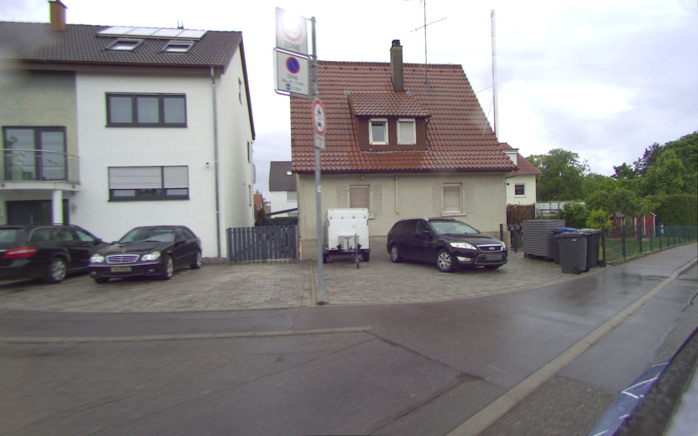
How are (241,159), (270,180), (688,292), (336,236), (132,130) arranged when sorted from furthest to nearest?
(270,180) > (241,159) > (132,130) > (336,236) > (688,292)

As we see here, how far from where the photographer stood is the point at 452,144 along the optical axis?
16260 millimetres

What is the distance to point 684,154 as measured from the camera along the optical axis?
5758 cm

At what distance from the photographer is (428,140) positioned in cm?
1617

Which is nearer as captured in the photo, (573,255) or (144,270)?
(144,270)

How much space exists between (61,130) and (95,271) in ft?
26.7

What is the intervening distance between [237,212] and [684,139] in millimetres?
78754

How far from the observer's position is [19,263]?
812 cm

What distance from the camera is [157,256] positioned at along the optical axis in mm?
8863

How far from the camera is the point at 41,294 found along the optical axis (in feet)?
25.3

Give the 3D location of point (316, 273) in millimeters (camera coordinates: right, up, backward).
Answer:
(-760, -1581, -9964)

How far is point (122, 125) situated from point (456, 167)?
13237mm

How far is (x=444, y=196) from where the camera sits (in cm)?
1542

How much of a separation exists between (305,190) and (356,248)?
424 cm

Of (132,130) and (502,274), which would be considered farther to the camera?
(132,130)

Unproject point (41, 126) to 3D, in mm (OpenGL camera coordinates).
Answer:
(-11233, 3101, -13403)

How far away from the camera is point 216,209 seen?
1421 centimetres

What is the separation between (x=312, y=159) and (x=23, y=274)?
9444mm

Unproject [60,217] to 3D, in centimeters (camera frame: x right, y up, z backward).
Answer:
(-985, -10, -1251)

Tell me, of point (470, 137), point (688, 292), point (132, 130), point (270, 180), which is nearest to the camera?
point (688, 292)

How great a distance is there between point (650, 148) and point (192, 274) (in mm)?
74279

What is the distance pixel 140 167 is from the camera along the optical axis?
13.9m

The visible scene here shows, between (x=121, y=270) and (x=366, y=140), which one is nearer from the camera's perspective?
(x=121, y=270)
